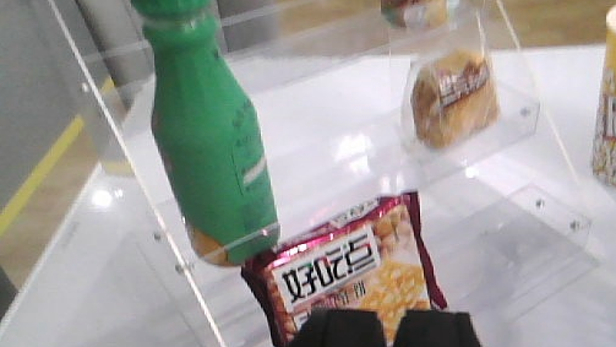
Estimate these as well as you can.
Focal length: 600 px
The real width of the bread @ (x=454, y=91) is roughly 7.5 centimeters.
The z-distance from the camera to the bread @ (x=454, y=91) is 49.3 centimeters.
